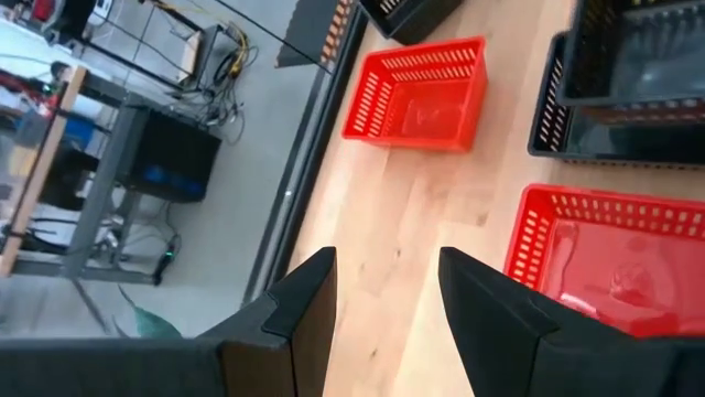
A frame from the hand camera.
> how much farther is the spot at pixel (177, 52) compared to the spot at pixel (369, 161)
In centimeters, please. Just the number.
242.2
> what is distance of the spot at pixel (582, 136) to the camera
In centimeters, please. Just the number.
31.3
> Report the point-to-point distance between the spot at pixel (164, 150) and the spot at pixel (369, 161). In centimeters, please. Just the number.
213.5
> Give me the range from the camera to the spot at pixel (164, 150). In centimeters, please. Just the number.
220.6
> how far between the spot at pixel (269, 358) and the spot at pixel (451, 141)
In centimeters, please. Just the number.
32.0
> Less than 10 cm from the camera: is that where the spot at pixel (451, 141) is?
nope
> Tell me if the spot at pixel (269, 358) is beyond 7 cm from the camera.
nope
